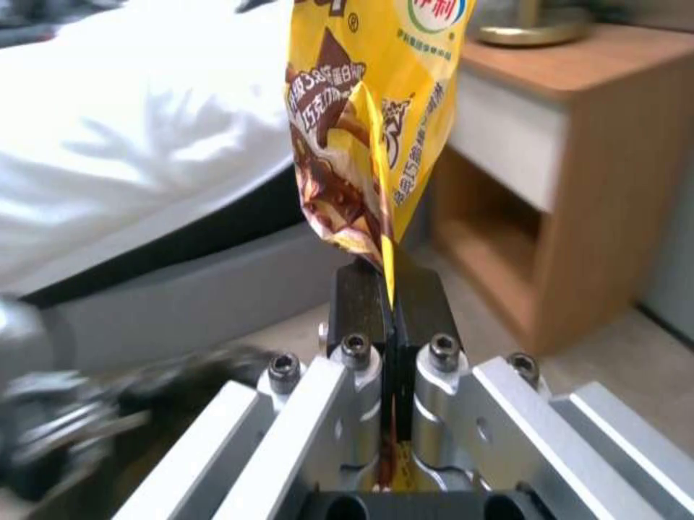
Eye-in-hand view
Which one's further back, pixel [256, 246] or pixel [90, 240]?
pixel [256, 246]
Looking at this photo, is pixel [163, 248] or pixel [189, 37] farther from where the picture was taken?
pixel [163, 248]
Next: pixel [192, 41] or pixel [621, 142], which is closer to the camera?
pixel [621, 142]
